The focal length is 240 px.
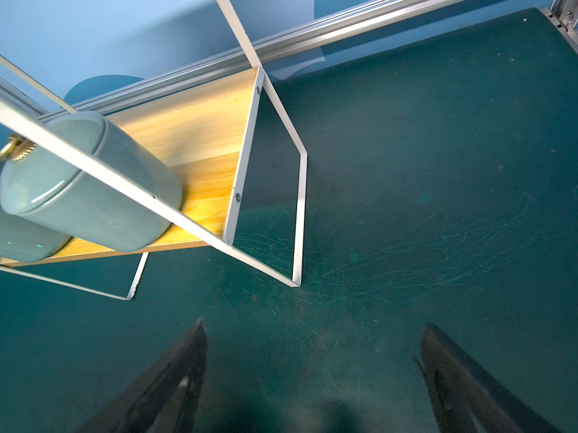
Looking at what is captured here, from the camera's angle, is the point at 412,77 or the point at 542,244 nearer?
the point at 542,244

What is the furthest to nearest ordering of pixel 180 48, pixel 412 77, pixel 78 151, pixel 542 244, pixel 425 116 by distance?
1. pixel 180 48
2. pixel 412 77
3. pixel 425 116
4. pixel 542 244
5. pixel 78 151

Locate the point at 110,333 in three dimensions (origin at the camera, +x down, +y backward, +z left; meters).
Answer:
(0.169, -0.407, 0.275)

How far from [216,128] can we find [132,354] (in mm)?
330

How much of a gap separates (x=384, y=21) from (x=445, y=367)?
1.577 ft

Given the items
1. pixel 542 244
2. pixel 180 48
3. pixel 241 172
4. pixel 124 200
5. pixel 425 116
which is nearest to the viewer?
pixel 124 200

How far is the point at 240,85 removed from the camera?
278mm

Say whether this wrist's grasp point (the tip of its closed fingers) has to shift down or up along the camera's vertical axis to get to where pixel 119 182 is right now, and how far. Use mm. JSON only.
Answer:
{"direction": "up", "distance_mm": 63}

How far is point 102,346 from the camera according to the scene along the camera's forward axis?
0.401m

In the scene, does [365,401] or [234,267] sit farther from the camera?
[234,267]

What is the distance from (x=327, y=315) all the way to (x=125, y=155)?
0.250m

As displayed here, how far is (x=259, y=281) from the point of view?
34.9 centimetres

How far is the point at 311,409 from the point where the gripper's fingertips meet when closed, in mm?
219

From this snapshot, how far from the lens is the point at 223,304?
0.355 metres

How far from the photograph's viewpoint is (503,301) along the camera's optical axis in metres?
0.235

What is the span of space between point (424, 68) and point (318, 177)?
0.863 feet

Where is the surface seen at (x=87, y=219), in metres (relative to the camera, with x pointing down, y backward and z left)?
(0.001, -0.175, 0.134)

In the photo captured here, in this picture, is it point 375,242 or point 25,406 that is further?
point 25,406

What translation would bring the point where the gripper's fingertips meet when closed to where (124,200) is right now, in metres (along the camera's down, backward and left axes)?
(-0.058, -0.083, 0.123)

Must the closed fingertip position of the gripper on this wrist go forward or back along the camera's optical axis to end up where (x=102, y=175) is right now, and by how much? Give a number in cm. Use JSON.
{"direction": "forward", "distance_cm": 2.5}

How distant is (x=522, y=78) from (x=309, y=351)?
1.524 ft

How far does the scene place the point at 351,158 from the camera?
37.5 centimetres

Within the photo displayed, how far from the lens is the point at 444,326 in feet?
0.807

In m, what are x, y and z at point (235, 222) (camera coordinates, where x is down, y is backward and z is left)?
(0.004, -0.203, 0.043)

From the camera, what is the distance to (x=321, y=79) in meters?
0.488

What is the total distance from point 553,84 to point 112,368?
729mm

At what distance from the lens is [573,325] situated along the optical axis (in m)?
0.209
